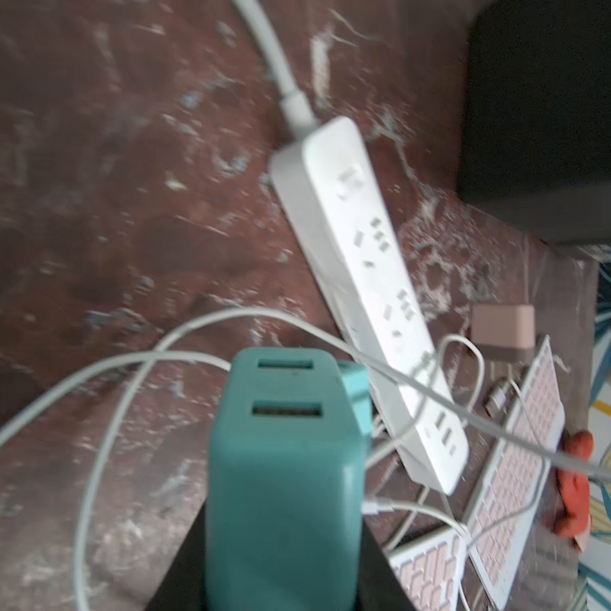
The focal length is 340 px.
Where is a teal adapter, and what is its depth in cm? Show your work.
Location: (284, 477)
Endpoints: (208, 477), (364, 483)
Size in the image = sqrt((364 - 208)**2 + (483 - 477)**2) = 156 px
True size ~ 2.5 cm
Distance = focal length * true size / size in the image = 340 * 2.5 / 156 = 5.4 cm
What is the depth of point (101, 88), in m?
0.118
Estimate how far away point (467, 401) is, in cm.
29.7
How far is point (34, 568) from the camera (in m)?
0.113
